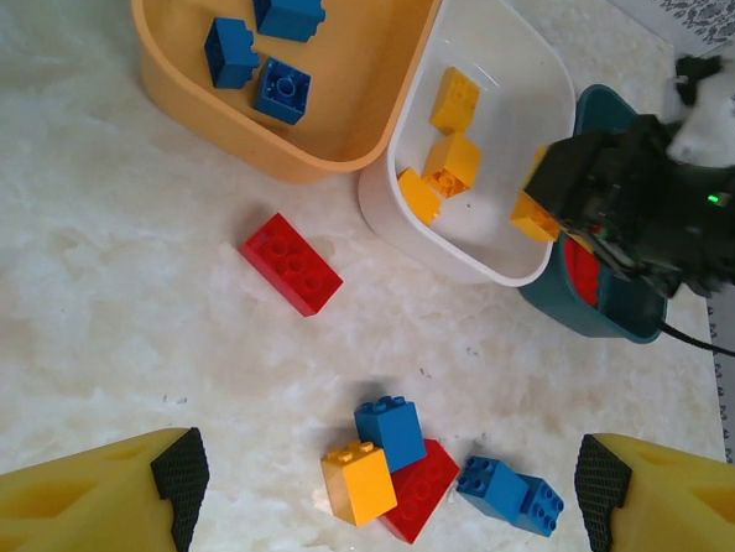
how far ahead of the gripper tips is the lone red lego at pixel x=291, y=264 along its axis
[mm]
219 mm ahead.

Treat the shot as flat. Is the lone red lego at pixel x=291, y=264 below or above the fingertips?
In the shot, the lone red lego at pixel x=291, y=264 is above the fingertips.

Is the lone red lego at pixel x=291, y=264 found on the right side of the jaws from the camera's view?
No.

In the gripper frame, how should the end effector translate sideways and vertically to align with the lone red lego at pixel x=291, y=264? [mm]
The gripper should go 65 mm left and 59 mm down.

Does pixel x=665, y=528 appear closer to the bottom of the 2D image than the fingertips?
Yes.

